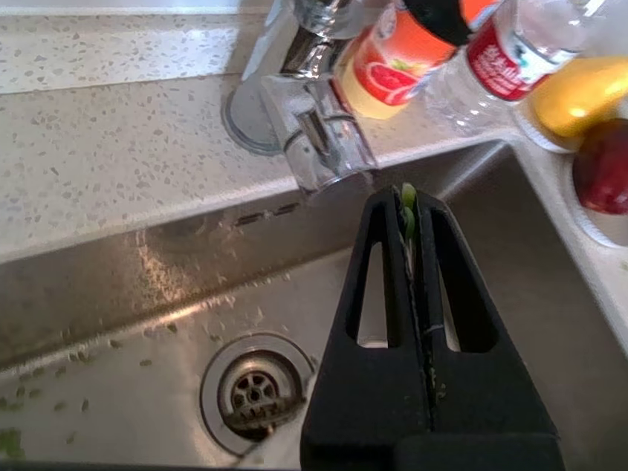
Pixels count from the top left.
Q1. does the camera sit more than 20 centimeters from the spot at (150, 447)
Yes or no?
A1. yes

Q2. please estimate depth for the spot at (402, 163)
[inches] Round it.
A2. 15 inches from the camera.

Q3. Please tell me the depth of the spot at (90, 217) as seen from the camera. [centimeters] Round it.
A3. Roughly 26 centimeters from the viewpoint.

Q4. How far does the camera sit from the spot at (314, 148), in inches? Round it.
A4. Its depth is about 10 inches.

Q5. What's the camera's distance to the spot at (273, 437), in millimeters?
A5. The depth is 463 millimeters.

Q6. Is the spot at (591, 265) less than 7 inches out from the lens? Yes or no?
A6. no

